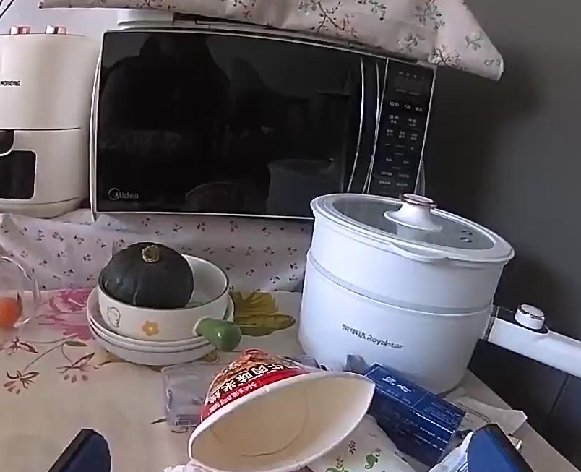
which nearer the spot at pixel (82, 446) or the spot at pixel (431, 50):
spot at pixel (82, 446)
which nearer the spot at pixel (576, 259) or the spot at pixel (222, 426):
spot at pixel (222, 426)
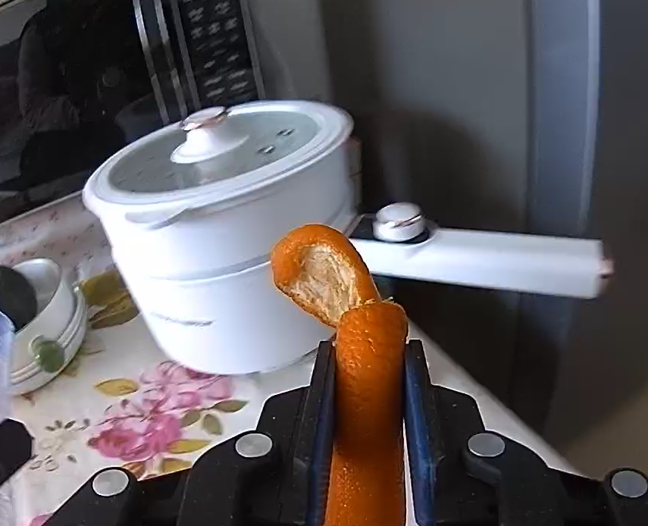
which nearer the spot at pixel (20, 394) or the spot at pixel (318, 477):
spot at pixel (318, 477)
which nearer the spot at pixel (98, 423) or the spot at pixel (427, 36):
spot at pixel (98, 423)
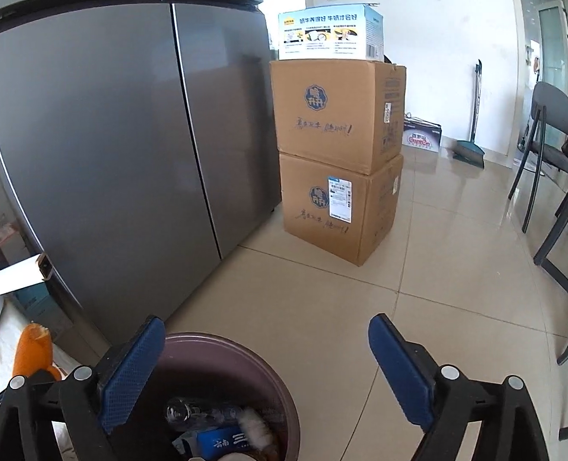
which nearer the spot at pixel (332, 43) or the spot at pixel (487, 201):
spot at pixel (332, 43)
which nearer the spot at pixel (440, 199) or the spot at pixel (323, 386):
spot at pixel (323, 386)
